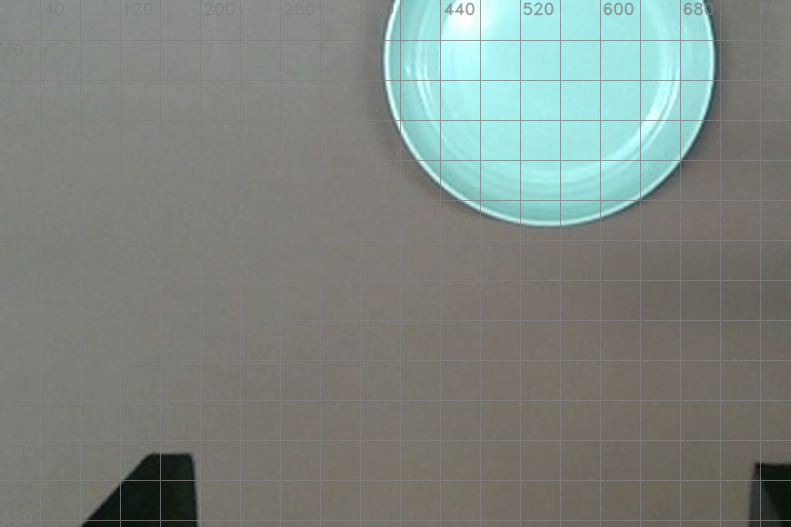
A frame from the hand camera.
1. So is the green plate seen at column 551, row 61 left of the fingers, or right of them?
right
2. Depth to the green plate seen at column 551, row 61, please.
0.591 metres
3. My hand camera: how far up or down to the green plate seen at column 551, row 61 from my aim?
up by 0.082 metres
